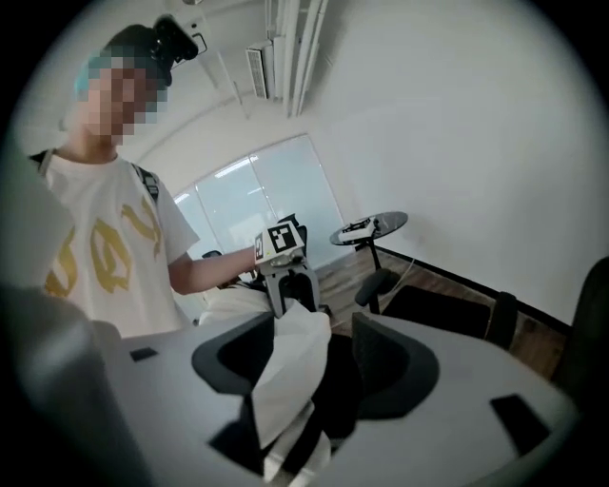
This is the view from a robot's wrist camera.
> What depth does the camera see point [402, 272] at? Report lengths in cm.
153.7 cm
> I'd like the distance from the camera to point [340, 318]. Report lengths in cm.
137.7 cm
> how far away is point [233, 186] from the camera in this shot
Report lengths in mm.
2243 mm
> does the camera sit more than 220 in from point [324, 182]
no
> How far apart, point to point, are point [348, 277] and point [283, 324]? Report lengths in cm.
193.8 cm
